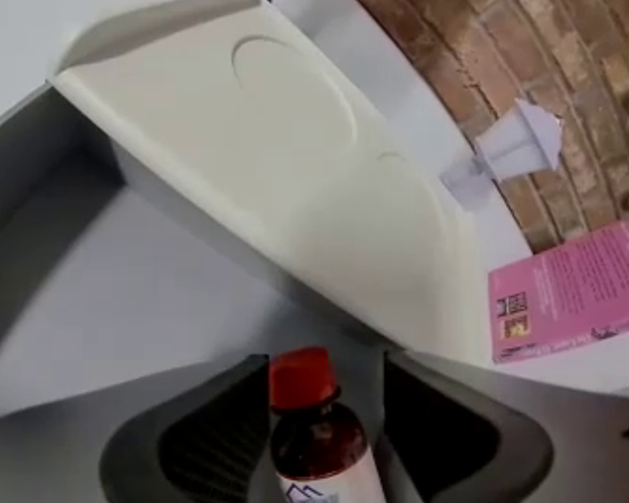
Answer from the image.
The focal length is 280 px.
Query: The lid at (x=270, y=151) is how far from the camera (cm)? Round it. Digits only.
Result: 11
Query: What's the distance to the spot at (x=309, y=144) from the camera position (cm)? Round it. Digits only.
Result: 12
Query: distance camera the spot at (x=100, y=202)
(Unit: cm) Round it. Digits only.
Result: 11
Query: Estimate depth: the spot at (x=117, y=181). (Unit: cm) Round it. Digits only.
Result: 12
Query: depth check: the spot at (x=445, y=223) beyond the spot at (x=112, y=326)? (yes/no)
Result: yes
